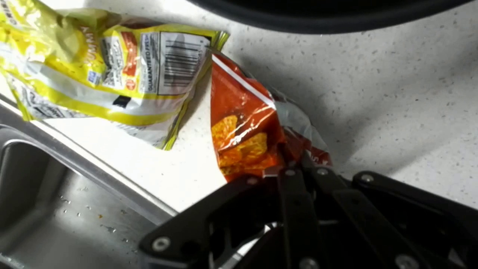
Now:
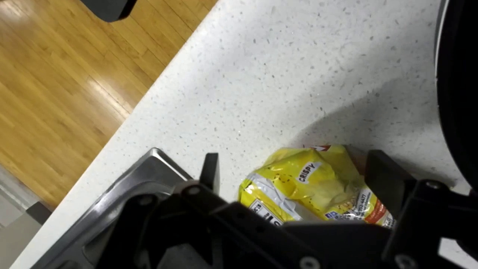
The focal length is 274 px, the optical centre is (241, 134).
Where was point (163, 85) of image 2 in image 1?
out of view
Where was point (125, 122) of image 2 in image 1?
out of view
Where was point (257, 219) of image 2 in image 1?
on the gripper
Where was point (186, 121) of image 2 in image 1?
out of view
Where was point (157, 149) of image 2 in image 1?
out of view
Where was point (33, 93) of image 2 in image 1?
out of view
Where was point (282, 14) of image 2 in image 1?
out of view
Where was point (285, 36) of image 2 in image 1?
out of view
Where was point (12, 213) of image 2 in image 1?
out of view
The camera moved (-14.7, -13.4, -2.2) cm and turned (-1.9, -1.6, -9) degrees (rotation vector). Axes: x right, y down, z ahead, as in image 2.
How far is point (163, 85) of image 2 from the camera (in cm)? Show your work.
In image 1: out of view, so can't triangulate
Depth ≈ 26.1 cm
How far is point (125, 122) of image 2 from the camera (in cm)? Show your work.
In image 1: out of view, so can't triangulate
Depth ≈ 30.3 cm
